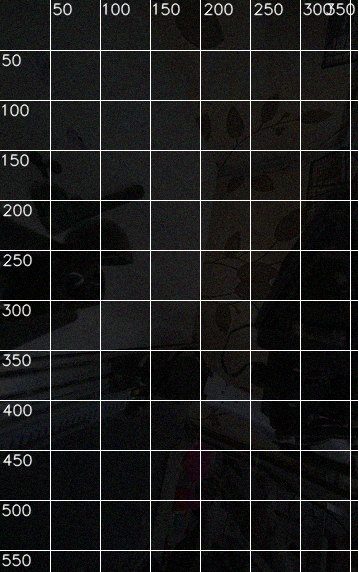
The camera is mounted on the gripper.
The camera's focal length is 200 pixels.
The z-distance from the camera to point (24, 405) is 27.3 centimeters.
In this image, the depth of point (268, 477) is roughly 56.2 centimeters.
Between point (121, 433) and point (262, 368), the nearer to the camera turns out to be point (262, 368).
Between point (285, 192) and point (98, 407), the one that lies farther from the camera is point (285, 192).
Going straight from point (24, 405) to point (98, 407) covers 13.6 centimeters.
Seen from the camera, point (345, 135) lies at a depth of 64.0 centimeters.
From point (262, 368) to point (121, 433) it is 36.3 centimeters.
